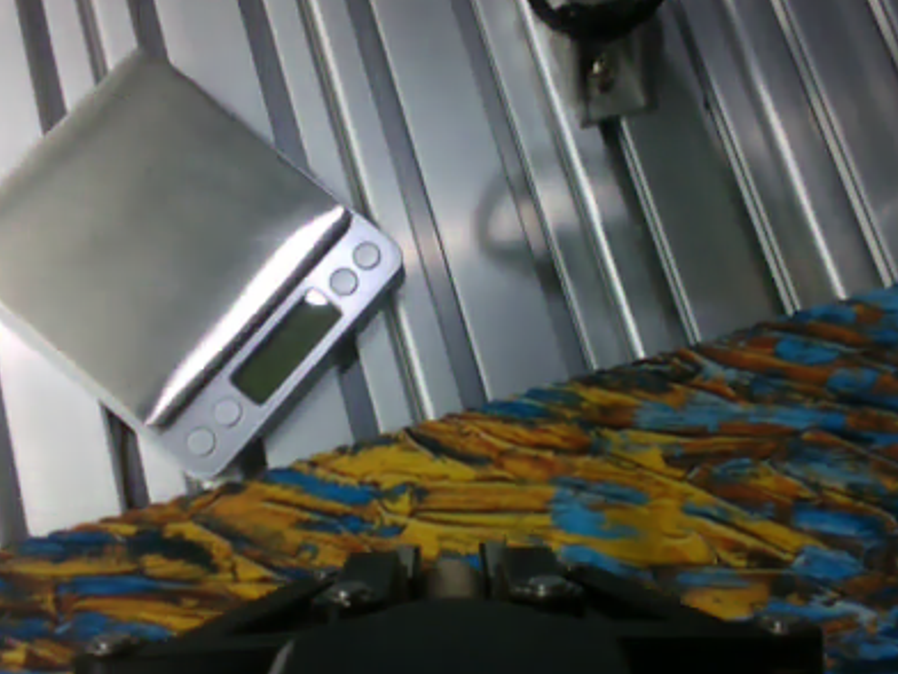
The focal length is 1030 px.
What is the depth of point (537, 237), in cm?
38.2
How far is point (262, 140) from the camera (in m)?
0.364
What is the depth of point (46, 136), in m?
0.359
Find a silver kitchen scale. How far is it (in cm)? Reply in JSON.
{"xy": [156, 248], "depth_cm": 35.2}
